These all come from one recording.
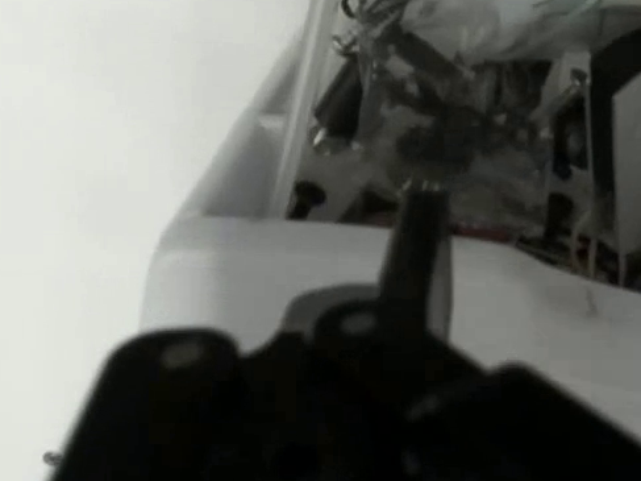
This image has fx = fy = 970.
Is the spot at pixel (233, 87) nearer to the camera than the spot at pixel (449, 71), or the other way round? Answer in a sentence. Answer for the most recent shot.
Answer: The spot at pixel (449, 71) is closest.
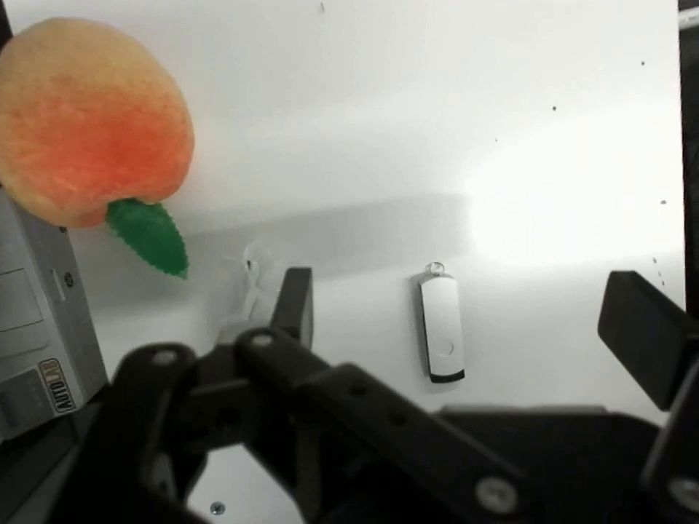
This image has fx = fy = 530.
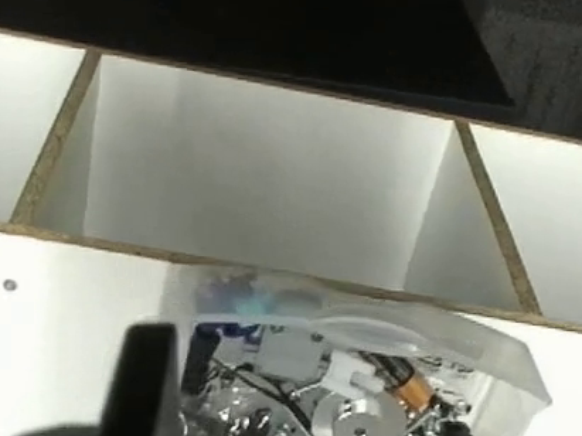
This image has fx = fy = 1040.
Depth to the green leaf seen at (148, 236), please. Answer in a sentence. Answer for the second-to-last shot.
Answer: I'd say 22.5 cm.
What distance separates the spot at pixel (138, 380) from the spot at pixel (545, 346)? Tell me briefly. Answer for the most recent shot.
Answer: Close to 50.1 cm.
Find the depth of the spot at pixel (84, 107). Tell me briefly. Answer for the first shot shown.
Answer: 36.8 cm or so.
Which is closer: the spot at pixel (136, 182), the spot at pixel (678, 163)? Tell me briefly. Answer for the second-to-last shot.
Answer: Should be the spot at pixel (136, 182).
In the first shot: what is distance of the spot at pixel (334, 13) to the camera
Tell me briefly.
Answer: Maybe 20.9 cm.
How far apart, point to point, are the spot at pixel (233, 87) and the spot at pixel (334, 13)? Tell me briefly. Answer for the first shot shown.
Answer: Estimated: 14.9 cm.
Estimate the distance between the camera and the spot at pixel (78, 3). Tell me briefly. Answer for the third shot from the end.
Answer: Looks like 35.0 cm.
